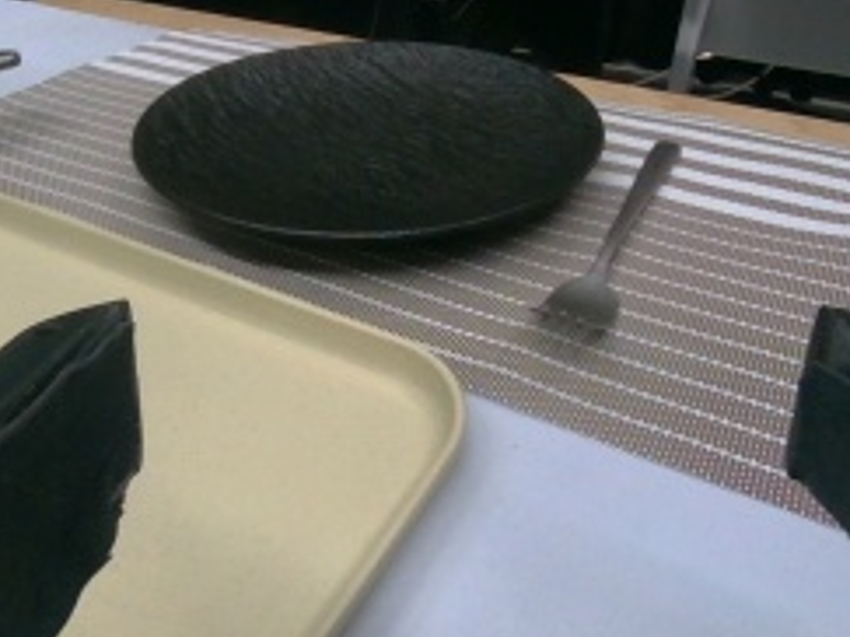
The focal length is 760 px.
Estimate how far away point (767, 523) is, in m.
0.192
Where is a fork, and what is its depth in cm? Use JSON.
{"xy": [582, 309], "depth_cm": 26.3}
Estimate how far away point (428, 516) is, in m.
0.196
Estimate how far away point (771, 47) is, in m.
1.546
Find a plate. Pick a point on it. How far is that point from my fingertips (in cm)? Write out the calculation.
Where the fingertips would meet: at (447, 344), depth: about 11.2 cm
Plate: at (365, 138), depth: about 36.1 cm
Forward = object depth - fingertip depth = 36.1 - 11.2 = 24.9 cm
Right of the fingertips: about -1.9 cm
Down from the fingertips: about -8.3 cm
Distance = sqrt(forward^2 + right^2 + down^2) = sqrt(24.9^2 + (-1.9)^2 + (-8.3)^2) = 26.3 cm
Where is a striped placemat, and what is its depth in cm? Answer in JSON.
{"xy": [760, 243], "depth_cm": 29.8}
